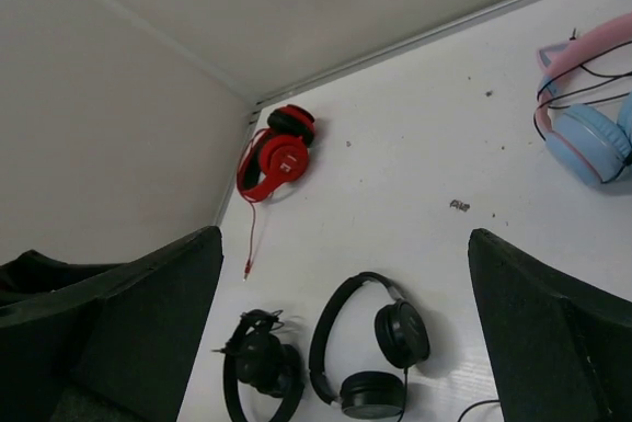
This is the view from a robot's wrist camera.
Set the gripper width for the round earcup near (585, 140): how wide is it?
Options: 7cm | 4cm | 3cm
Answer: 7cm
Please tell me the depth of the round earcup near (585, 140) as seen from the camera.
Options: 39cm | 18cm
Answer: 39cm
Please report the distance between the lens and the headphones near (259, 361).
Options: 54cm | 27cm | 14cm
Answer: 54cm
